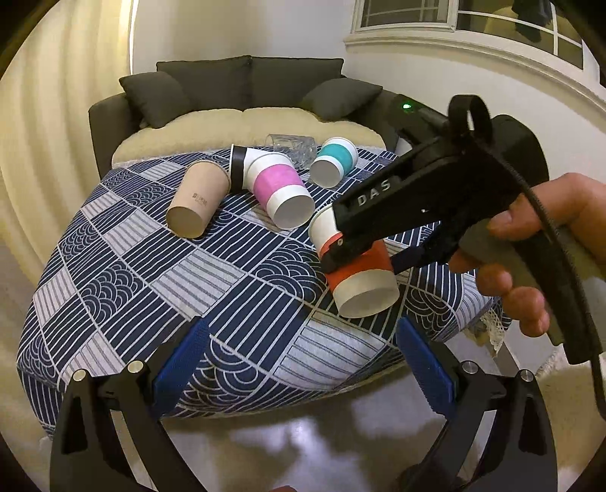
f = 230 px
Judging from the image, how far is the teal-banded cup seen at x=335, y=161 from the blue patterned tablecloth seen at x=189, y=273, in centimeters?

27.2 centimetres

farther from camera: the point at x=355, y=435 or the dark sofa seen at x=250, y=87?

the dark sofa seen at x=250, y=87

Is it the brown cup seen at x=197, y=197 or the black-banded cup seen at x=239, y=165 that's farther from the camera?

the black-banded cup

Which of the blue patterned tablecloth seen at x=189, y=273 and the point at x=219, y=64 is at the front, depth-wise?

the blue patterned tablecloth seen at x=189, y=273

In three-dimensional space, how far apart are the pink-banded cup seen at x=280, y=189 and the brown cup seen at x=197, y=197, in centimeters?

9.6 centimetres

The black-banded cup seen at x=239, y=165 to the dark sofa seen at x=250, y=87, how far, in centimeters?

108.9 centimetres

